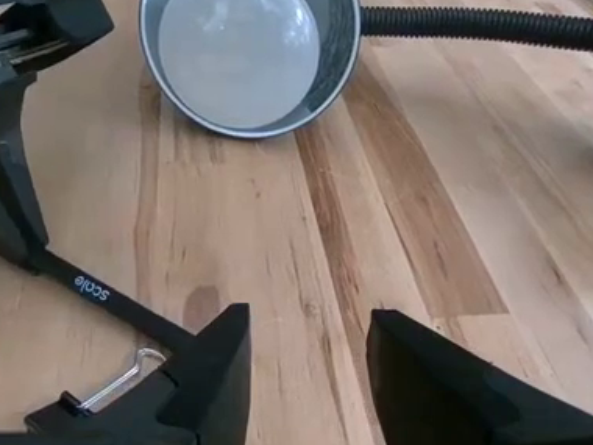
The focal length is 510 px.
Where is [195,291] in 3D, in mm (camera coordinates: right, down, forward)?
(-48, 32, 236)

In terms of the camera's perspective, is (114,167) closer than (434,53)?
Yes

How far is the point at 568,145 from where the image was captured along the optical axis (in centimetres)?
37.5

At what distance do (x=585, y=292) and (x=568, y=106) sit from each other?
200 millimetres

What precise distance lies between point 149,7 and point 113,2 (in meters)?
0.18

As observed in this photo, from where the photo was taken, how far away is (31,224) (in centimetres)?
21.1

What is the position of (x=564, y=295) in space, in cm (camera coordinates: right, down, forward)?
(13.9, 3.9, 27.1)

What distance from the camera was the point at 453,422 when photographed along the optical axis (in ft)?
0.22

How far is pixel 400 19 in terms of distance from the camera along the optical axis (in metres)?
0.36

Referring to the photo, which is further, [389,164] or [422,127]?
[422,127]

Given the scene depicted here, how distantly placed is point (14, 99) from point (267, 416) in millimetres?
156

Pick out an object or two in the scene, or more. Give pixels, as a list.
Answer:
- clip [110, 391]

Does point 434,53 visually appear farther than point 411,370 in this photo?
Yes

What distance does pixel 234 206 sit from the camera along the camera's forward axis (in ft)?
0.92

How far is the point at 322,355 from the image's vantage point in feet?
0.73

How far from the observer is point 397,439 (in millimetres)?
87

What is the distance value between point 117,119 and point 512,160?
263 millimetres

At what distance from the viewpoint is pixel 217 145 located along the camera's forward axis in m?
0.32
